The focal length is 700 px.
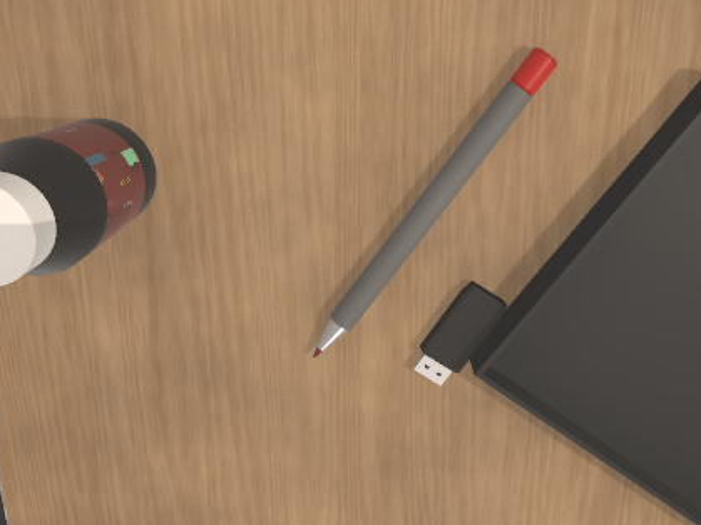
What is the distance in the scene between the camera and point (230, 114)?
269 mm

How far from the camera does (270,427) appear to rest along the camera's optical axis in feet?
1.02

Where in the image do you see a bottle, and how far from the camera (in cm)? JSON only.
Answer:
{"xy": [40, 201], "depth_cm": 19.7}

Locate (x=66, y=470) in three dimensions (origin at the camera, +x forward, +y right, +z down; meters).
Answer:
(0.320, -0.130, 0.095)

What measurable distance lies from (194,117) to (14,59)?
7.0cm

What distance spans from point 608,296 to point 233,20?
183 millimetres

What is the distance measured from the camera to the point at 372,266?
0.28 metres

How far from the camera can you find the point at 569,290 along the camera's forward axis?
28.4 cm

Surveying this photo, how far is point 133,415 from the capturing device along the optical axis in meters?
0.31

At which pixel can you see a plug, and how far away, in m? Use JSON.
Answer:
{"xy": [459, 333], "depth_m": 0.286}

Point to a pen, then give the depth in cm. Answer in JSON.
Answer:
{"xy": [439, 193], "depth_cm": 26.5}

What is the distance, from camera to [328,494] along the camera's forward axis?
0.32 metres

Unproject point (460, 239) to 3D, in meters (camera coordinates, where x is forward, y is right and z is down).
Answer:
(0.281, 0.045, -0.009)

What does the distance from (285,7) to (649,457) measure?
0.24m

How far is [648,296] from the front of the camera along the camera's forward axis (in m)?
0.28

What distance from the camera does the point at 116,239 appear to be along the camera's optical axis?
0.29 meters

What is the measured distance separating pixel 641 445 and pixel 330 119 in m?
0.20
